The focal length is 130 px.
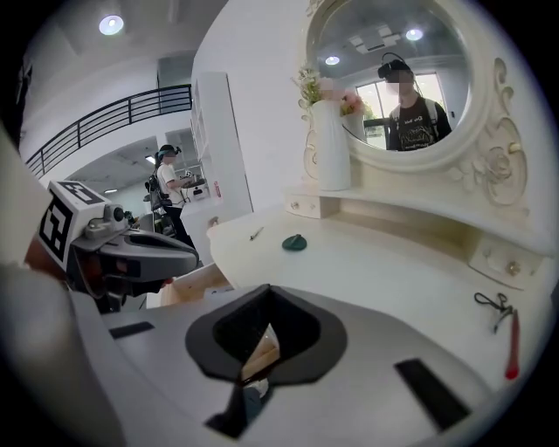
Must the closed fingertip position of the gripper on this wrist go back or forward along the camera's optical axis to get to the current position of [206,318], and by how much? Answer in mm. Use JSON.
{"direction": "back", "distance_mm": 53}

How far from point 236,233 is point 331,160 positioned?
1.153ft

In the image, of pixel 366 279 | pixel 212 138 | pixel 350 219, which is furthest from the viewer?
pixel 212 138

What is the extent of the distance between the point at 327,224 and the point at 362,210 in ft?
0.444

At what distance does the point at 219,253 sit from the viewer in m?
0.319

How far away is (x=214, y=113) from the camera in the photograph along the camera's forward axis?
80.7cm

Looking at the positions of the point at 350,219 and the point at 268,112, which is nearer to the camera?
the point at 350,219

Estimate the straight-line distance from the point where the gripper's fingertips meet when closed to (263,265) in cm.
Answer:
14.8

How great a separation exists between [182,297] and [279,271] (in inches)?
13.64

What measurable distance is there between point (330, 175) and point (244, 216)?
37.3cm

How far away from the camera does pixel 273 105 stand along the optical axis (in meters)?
0.516

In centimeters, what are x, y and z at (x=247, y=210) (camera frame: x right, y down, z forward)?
(-24.8, -11.1, 120.0)

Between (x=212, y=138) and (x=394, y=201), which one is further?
(x=212, y=138)

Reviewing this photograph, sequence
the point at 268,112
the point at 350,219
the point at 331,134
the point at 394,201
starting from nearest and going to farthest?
the point at 394,201
the point at 331,134
the point at 350,219
the point at 268,112

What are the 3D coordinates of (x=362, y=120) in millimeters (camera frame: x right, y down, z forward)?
(258, -300, 287)

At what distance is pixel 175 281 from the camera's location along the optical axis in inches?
12.55

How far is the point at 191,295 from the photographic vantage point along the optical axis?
1.139 feet

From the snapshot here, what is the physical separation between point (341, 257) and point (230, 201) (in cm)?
103.1

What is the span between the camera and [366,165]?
310mm

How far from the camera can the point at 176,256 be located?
11.9 cm

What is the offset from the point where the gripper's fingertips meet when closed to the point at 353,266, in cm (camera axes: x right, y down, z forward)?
(14.2, 2.2, 9.3)

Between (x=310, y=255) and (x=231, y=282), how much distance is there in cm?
16.3

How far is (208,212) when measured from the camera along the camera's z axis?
100.5 centimetres

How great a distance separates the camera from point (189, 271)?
0.417 feet

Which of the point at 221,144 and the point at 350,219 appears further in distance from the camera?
the point at 221,144

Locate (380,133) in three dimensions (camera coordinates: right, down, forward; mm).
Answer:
(291, -247, 261)

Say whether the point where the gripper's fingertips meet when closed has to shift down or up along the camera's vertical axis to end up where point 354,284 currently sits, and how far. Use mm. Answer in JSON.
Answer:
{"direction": "down", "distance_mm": 39}
